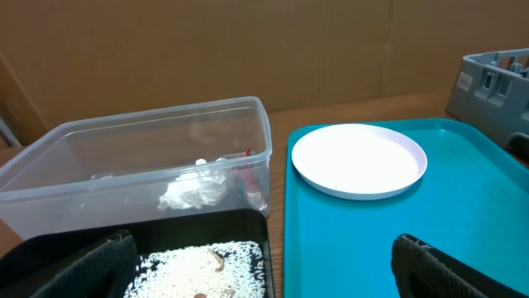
what depth is the white tissue at column 197, row 189 at
Measure in inches. Tell me briefly. Answer: Close to 11 inches.
